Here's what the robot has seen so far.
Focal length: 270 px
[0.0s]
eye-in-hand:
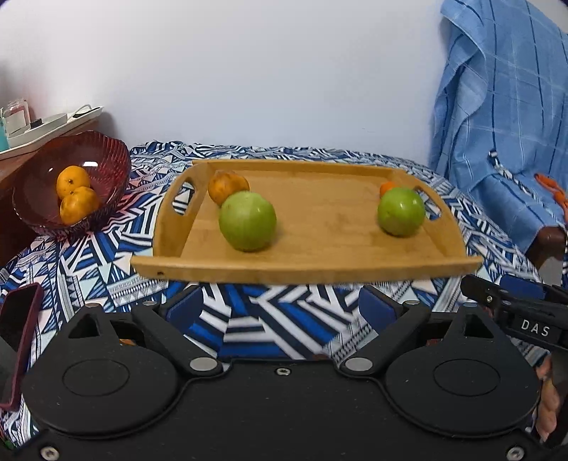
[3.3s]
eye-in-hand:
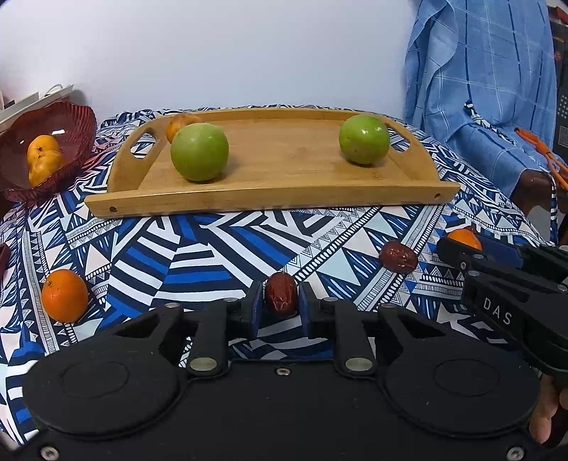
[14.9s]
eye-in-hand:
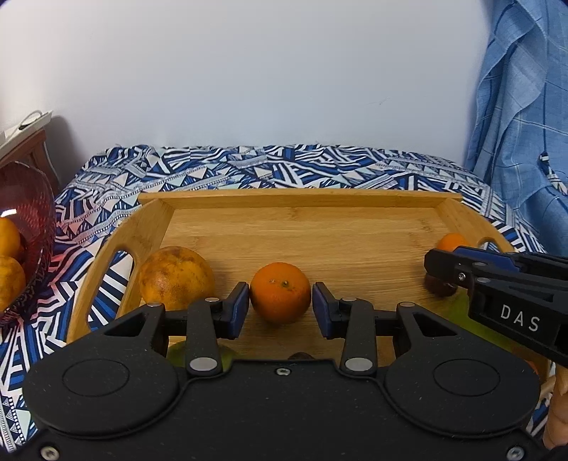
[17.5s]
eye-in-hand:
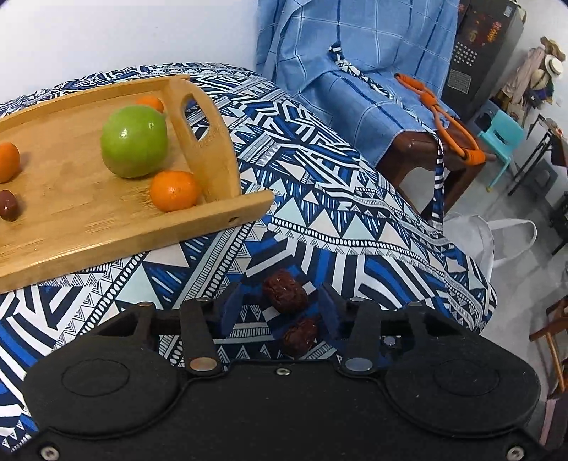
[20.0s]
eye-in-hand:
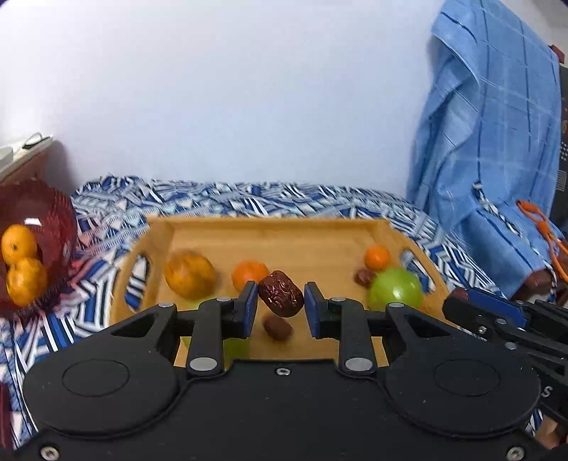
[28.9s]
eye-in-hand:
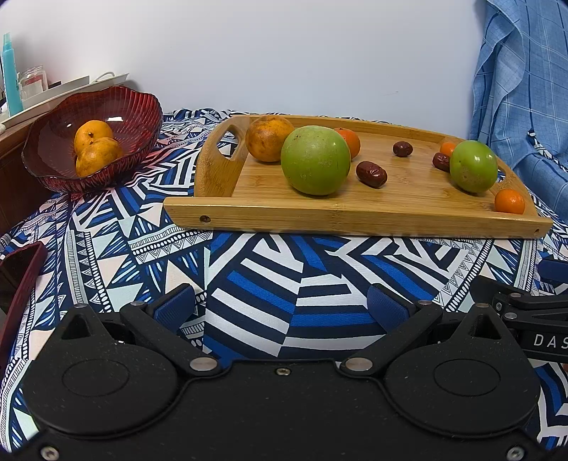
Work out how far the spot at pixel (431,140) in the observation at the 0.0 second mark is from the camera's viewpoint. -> about 69.2 centimetres
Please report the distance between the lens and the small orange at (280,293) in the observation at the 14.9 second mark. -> about 13.7 centimetres
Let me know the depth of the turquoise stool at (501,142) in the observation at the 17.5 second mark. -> about 152.1 centimetres
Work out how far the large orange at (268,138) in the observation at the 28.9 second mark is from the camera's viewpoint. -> about 24.8 centimetres
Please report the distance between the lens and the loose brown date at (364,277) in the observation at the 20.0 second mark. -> about 30.0 centimetres
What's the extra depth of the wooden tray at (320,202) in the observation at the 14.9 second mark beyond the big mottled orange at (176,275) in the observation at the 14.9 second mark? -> about 12.3 centimetres
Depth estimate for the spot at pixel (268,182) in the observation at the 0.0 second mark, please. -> about 40.3 centimetres
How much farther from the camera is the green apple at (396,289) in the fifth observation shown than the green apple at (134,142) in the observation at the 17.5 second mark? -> 7.8 centimetres
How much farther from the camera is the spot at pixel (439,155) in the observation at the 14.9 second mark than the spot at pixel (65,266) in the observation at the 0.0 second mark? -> 29.5 centimetres
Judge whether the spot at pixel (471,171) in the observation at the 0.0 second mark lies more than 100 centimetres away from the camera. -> no
